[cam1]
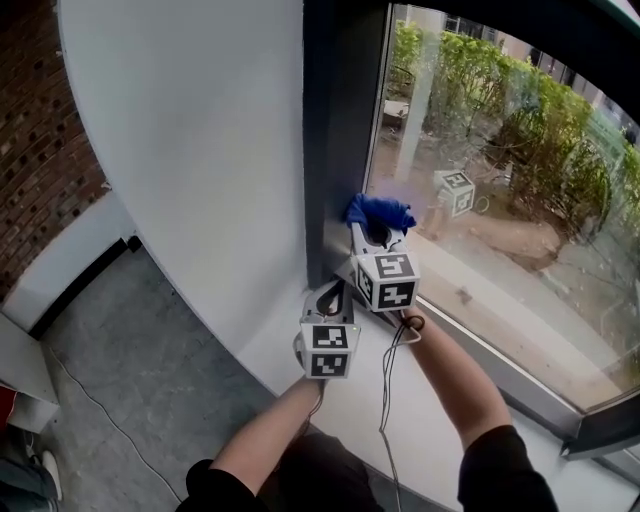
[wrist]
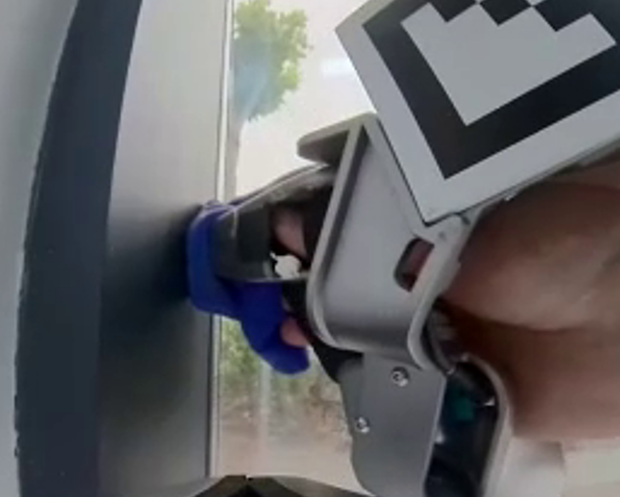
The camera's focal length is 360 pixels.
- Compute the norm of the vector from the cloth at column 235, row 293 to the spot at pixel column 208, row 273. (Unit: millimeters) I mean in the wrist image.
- 17 mm.
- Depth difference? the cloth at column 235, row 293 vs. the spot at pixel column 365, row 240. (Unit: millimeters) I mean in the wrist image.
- 81 mm.
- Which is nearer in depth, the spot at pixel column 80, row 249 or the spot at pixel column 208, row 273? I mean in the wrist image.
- The spot at pixel column 80, row 249.
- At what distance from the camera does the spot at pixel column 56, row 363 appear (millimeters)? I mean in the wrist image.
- 118 mm.
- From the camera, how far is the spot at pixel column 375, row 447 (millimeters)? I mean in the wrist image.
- 113 mm.
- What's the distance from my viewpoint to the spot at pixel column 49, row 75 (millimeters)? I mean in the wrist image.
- 147 mm.
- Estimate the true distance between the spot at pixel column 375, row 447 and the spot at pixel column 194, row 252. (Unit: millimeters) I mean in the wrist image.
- 134 mm.
